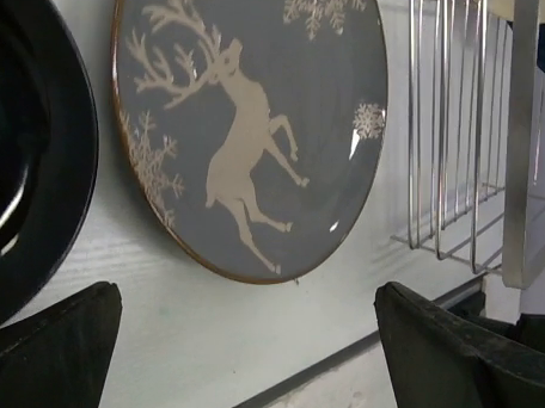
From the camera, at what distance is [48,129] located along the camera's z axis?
171 mm

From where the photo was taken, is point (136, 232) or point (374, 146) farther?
point (374, 146)

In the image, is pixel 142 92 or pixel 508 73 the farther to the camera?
pixel 508 73

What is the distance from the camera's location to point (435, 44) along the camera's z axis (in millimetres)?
435

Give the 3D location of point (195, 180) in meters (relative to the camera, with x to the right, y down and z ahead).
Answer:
(-0.037, -0.011, 0.227)

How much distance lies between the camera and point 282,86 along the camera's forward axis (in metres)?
0.274

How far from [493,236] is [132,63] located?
1.895 feet

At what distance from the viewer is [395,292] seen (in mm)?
132

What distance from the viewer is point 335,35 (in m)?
0.300

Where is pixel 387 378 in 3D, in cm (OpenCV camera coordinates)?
(10.8, 16.4, 42.8)

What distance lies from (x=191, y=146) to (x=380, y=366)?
0.293m

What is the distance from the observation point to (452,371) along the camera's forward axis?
0.090 meters

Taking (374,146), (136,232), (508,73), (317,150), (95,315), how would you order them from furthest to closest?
(508,73) → (374,146) → (317,150) → (136,232) → (95,315)

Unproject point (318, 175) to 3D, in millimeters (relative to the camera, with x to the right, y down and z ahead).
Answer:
(29, -18, 303)

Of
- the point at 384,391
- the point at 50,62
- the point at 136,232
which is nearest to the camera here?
the point at 50,62

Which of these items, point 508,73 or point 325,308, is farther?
point 508,73

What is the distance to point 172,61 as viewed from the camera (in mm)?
212

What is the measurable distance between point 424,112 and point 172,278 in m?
0.300

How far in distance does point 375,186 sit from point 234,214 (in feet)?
0.554

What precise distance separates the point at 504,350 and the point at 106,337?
107 millimetres

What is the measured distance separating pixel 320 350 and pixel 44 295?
0.219 m

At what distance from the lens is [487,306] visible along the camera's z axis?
63.5cm

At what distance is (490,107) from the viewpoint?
0.564 m
